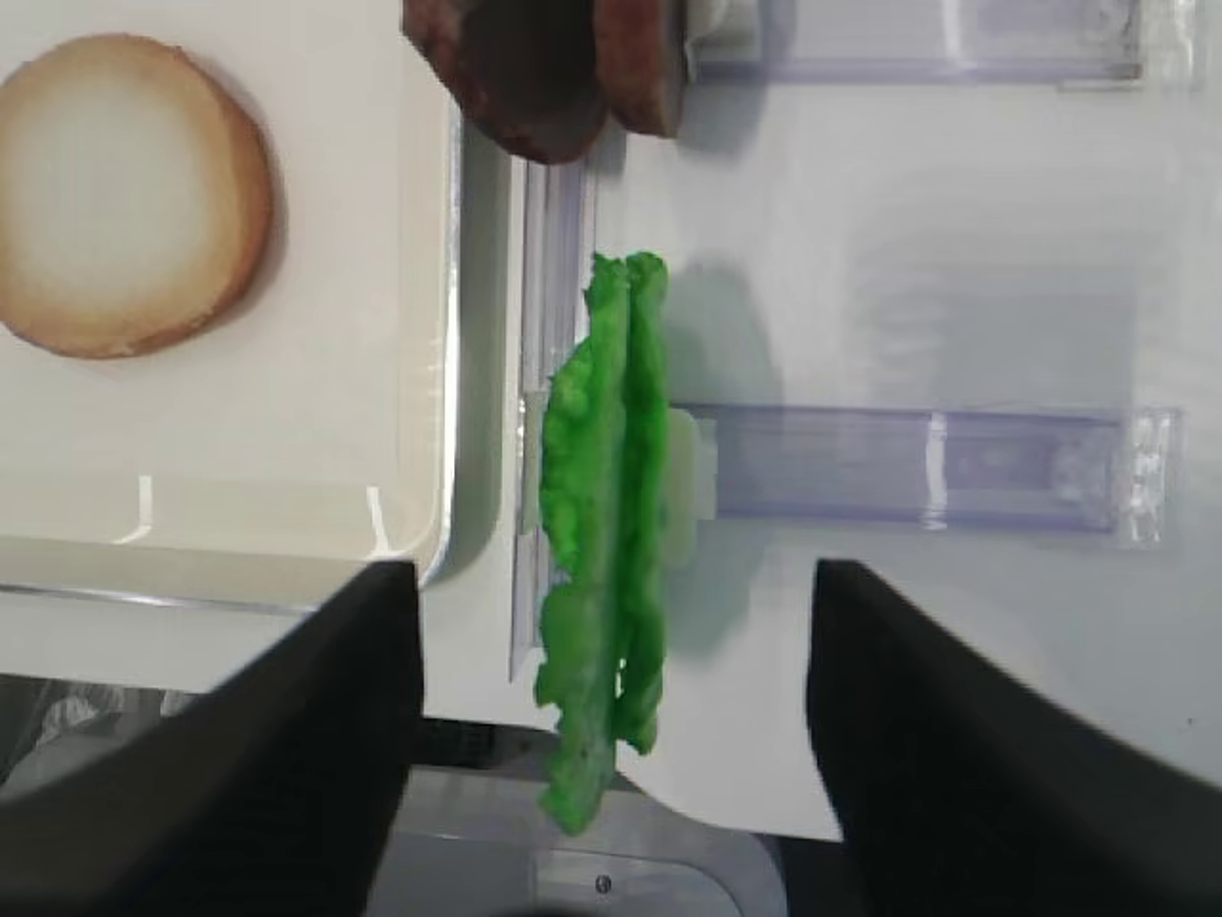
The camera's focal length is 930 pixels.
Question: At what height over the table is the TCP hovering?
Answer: 160 millimeters

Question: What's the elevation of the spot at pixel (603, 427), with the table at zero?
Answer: 116 millimeters

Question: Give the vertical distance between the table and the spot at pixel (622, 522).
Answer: 107 millimeters

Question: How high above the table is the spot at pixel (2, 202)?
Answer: 22 millimeters

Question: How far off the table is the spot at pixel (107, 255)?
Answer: 20 millimeters

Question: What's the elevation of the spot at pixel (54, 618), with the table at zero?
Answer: 0 millimeters

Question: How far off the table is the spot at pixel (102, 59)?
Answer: 20 millimeters

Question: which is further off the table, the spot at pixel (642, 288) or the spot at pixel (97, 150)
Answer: the spot at pixel (642, 288)

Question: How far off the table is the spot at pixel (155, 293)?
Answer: 18 millimeters

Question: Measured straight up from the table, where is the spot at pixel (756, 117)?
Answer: 0 millimeters

